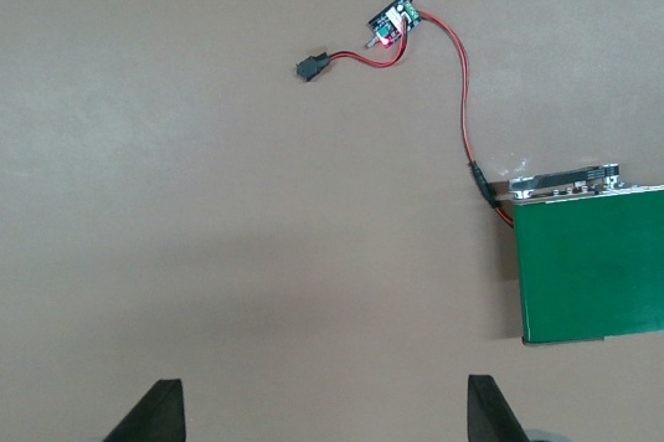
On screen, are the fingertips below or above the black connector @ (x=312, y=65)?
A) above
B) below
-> B
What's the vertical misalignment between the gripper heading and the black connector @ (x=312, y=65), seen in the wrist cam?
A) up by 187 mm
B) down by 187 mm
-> A
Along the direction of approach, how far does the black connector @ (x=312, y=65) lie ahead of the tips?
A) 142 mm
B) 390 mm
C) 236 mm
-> B
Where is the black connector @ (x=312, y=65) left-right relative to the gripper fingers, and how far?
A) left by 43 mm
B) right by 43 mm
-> A
